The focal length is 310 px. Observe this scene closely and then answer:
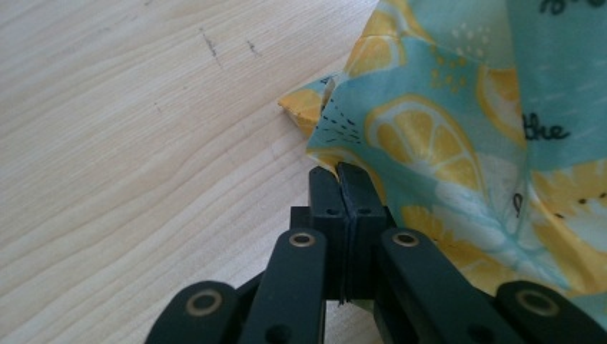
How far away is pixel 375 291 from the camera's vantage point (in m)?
0.079

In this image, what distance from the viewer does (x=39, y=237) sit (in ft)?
0.506

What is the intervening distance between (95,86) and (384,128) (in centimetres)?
18.6

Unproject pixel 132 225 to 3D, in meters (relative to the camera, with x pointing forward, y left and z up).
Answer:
(0.147, 0.081, -0.025)

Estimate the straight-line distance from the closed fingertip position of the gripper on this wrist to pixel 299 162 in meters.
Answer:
0.034

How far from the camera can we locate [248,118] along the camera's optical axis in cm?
15.9

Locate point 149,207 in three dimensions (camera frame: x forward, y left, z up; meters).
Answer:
(0.149, 0.074, -0.017)

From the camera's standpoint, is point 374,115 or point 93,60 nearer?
point 374,115

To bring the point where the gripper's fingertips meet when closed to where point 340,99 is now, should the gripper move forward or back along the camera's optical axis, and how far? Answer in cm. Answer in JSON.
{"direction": "back", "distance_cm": 2.0}

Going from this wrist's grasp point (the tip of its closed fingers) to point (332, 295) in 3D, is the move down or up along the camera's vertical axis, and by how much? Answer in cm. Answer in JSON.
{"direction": "down", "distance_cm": 2.6}

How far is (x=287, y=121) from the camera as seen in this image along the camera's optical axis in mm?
154

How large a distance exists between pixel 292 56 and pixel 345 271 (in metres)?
0.127

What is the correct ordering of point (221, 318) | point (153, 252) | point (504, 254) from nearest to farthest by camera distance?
point (221, 318), point (504, 254), point (153, 252)

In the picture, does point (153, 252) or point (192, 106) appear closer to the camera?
point (153, 252)

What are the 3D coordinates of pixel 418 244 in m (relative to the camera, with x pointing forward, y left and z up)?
(0.070, -0.026, -0.016)

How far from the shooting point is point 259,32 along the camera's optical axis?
184 mm

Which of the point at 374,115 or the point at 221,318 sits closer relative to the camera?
the point at 221,318

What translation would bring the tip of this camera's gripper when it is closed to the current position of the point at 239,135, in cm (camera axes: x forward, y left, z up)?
(4.2, 4.2, 2.6)

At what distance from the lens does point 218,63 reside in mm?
180

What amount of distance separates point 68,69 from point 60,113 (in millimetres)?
38

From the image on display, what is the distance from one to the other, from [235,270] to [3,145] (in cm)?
17.3

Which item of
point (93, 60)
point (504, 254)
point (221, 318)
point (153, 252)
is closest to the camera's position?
point (221, 318)

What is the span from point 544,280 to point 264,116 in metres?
0.126

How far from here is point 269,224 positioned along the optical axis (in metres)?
0.133

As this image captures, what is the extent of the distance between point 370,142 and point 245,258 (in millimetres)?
72

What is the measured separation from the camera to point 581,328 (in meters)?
0.048

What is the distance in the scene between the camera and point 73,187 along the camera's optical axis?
0.536 feet
